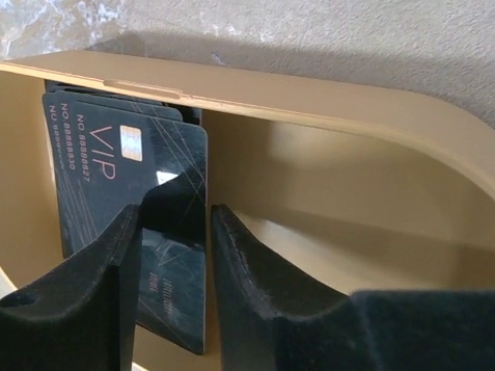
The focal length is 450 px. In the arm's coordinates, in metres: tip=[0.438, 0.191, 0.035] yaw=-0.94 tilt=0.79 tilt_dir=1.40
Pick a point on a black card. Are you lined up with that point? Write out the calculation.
Black card: pixel (129, 154)
Spot straight below the gripper: (176, 212)
Offset right in the image ≈ -0.012 m
Offset up in the image ≈ 0.021 m
Image right, in the arm's axes = (cos(yaw), sin(yaw)) = (cos(-0.94), sin(-0.94)) = (0.590, -0.808)
Image up, in the arm's axes = (-sin(yaw), cos(yaw)) = (0.808, 0.590)
Move = offset right × image right + offset up × image up = -0.012 × (0.590, -0.808) + 0.021 × (0.808, 0.590) = (0.010, 0.022) m
Target = tip + move = (0.438, 0.191) + (0.010, 0.022) = (0.448, 0.213) m
Distance to move = √(0.010² + 0.022²) = 0.024 m
Lined up (within 0.02 m)? 0.024 ≥ 0.02, so no
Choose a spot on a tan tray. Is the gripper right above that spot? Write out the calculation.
Tan tray: pixel (373, 182)
Spot straight below the gripper: (176, 212)
Offset right in the image ≈ 0.055 m
Offset up in the image ≈ 0.018 m
Image right, in the arm's axes = (cos(yaw), sin(yaw)) = (cos(-0.94), sin(-0.94)) = (0.590, -0.808)
Image up, in the arm's axes = (-sin(yaw), cos(yaw)) = (0.808, 0.590)
Move = offset right × image right + offset up × image up = 0.055 × (0.590, -0.808) + 0.018 × (0.808, 0.590) = (0.047, -0.034) m
Target = tip + move = (0.438, 0.191) + (0.047, -0.034) = (0.485, 0.157) m
Distance to move = √(0.047² + (-0.034)²) = 0.058 m
Lined up (within 0.02 m)? 0.058 ≥ 0.02, so no
